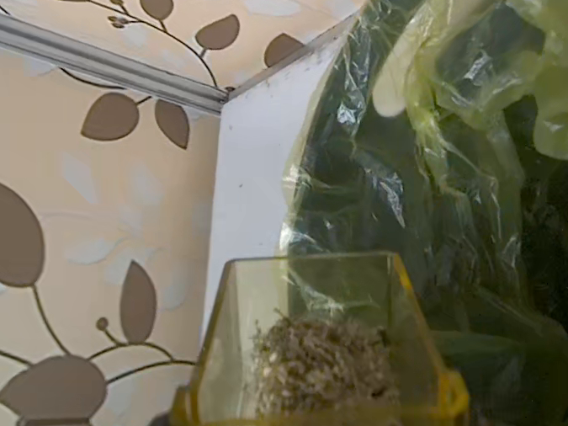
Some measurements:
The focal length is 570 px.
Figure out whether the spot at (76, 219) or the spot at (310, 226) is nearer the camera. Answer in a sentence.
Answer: The spot at (310, 226) is closer.
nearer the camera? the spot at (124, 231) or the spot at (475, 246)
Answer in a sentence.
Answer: The closer one is the spot at (475, 246).
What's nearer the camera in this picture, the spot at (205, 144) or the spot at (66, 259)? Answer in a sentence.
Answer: The spot at (66, 259) is in front.
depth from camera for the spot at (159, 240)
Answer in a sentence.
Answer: The camera is 90.7cm from the spot at (159, 240).
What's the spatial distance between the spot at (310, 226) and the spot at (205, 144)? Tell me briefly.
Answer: 75.8cm or so.
